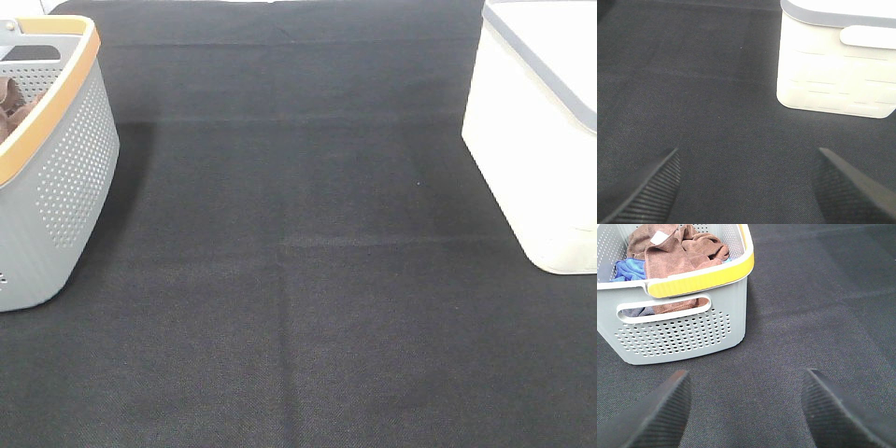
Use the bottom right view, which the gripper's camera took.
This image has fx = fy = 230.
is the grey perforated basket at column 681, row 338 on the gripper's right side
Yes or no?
No
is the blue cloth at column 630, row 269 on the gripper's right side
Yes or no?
No
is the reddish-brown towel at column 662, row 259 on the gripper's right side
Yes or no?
No
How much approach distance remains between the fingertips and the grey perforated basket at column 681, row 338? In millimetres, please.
~236 mm
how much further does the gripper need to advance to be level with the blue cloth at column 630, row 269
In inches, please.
~14.8 in
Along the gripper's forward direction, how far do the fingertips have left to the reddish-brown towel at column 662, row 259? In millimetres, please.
~364 mm
